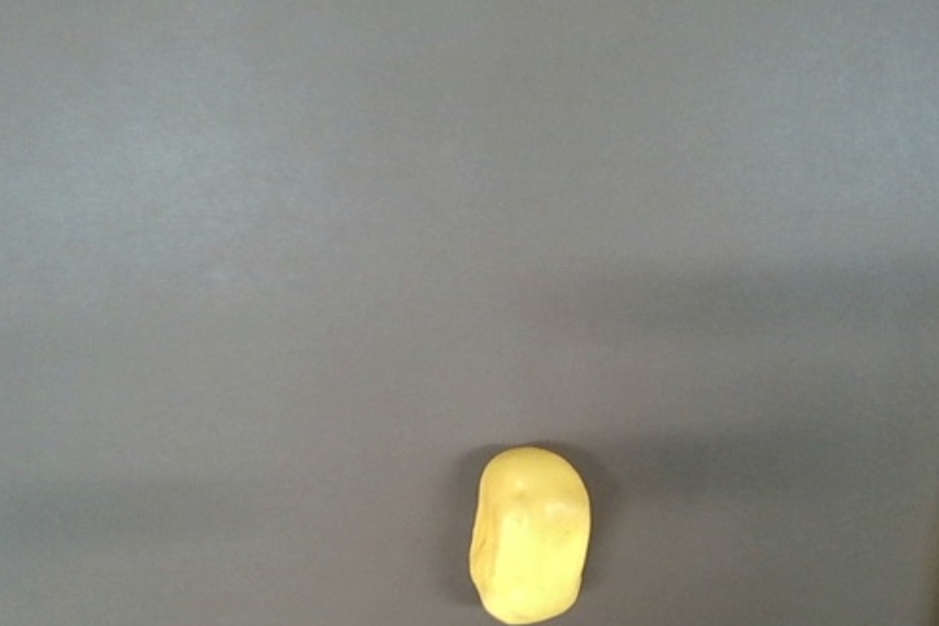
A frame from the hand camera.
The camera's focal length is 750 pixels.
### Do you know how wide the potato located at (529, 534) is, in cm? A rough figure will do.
Approx. 6 cm.

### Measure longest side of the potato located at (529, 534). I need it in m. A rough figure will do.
Approx. 0.09 m.

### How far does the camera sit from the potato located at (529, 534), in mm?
Approx. 353 mm.

